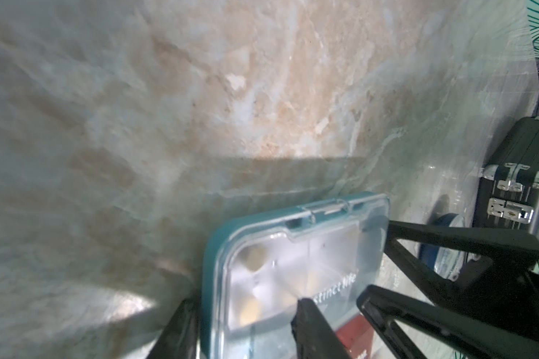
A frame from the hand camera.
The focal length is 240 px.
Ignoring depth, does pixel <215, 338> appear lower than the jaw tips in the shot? yes
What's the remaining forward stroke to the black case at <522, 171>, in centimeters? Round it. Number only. 21
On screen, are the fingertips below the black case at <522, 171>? yes
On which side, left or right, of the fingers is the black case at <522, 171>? right
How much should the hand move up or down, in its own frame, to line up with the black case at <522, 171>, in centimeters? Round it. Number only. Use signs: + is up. -6
